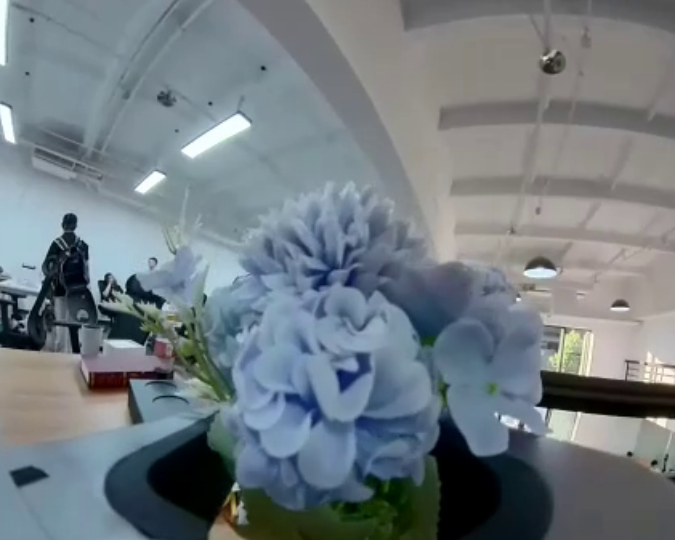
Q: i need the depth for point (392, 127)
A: 1.4m
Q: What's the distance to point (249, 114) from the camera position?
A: 3.1m
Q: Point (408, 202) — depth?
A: 2.1m
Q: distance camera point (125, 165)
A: 3.9m
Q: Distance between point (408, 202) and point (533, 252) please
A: 5.1m
